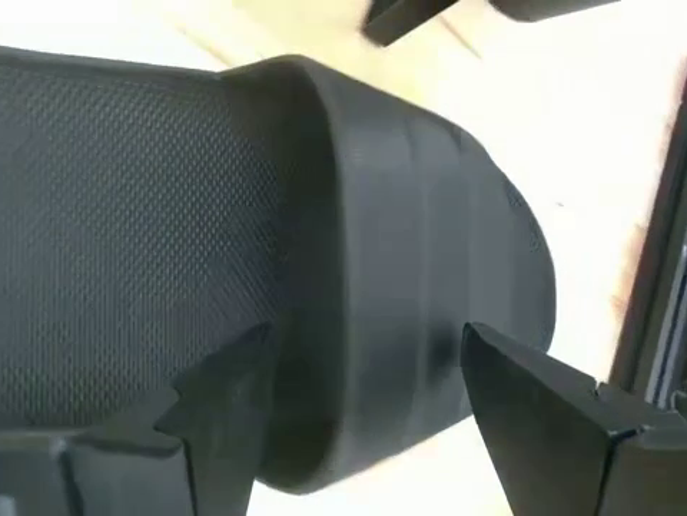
* **the point at (681,106) distance from viewpoint:** 11.6 inches
* **viewer distance to the point at (168,328):** 4.5 inches
* **depth at the point at (72,271):** 4.2 inches
* **the point at (547,23) depth:** 8.9 inches
* **the point at (349,35) z-depth:** 6.6 inches
